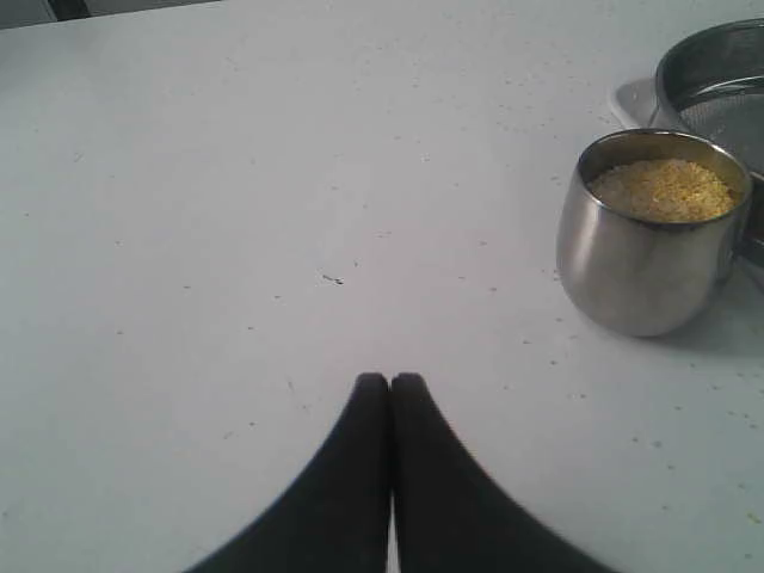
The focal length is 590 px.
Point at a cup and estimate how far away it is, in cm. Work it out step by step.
Pixel: (640, 275)
Edge pixels: (624, 333), (675, 132)
Apparent size = sqrt((675 - 624)**2 + (333 - 132)**2) = 207 px
Physical size ~ 9.1 cm
Distance = focal length * physical size / apparent size = 590 * 9.1 / 207 = 25.9 cm
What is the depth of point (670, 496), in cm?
21.7
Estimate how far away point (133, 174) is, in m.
0.416
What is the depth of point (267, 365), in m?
0.279
